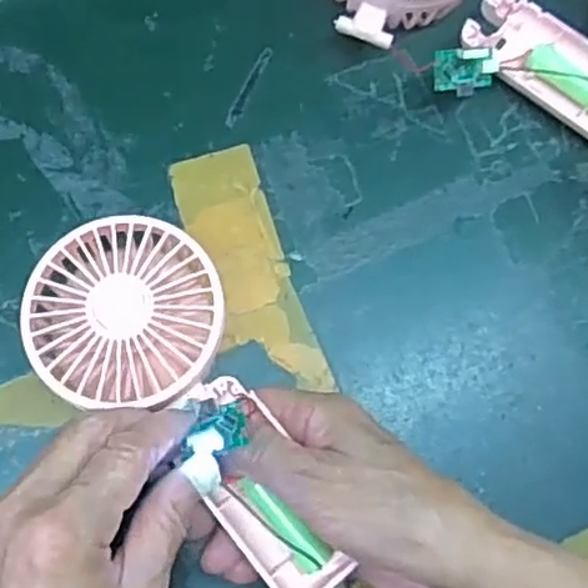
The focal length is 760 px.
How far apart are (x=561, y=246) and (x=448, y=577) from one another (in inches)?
7.46

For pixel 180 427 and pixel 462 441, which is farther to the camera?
pixel 462 441

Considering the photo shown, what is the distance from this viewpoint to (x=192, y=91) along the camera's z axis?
398 mm

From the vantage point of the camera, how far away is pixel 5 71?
387 millimetres

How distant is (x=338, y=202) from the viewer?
1.294 ft

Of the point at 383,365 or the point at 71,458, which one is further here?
the point at 383,365

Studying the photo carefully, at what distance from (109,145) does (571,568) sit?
27.9 centimetres

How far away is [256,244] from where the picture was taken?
384 millimetres

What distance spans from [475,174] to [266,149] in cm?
11.0

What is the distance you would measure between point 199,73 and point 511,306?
202 mm

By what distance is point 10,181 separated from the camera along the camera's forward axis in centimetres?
37.5

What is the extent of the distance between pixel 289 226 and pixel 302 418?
0.355 ft

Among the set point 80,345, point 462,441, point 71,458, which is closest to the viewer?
point 71,458

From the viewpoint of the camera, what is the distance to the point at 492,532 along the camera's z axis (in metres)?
0.29

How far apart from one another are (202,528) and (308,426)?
6.2 cm

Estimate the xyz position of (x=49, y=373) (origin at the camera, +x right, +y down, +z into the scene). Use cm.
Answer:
(-10.4, 3.4, 31.6)

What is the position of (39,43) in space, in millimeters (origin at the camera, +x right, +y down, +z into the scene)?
(-138, -136, 393)

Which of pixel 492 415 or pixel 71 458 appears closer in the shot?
pixel 71 458

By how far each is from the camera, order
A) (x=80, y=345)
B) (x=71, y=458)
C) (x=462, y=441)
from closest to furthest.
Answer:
(x=71, y=458)
(x=80, y=345)
(x=462, y=441)

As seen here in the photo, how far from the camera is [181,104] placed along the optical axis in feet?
1.30

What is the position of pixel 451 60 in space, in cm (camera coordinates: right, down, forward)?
(7.8, -11.8, 38.6)

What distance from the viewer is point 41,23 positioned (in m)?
0.40

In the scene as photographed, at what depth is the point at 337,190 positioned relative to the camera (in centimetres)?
39.6
